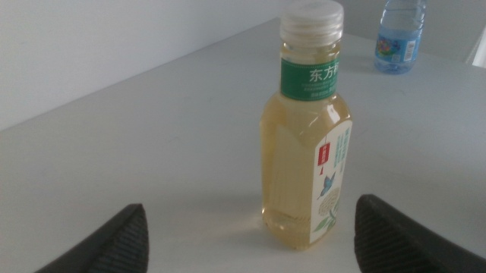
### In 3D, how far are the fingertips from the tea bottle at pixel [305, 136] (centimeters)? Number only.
12.3

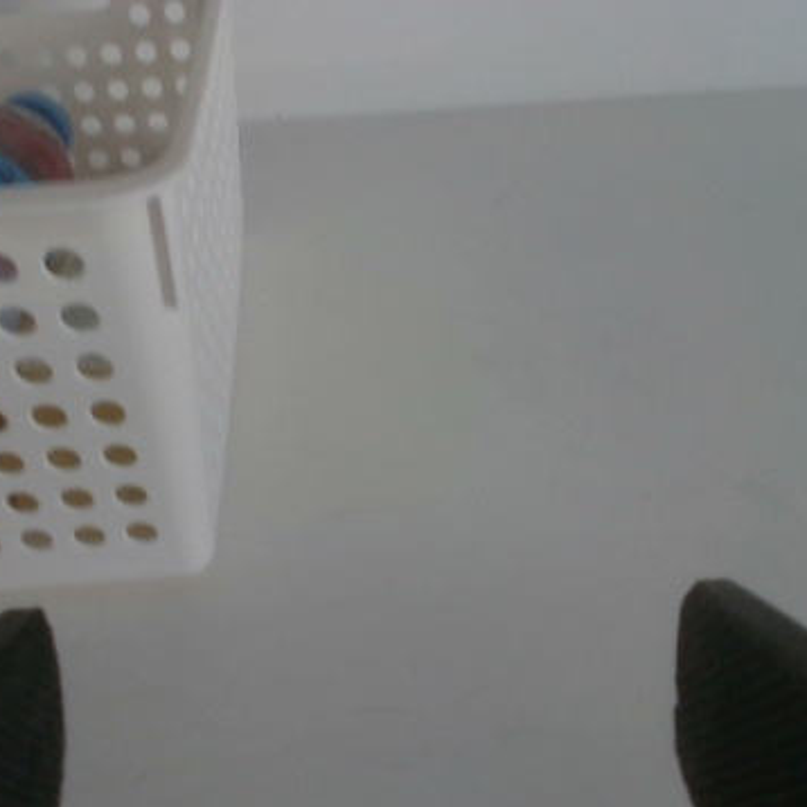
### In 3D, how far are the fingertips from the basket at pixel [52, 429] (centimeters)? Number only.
17.5

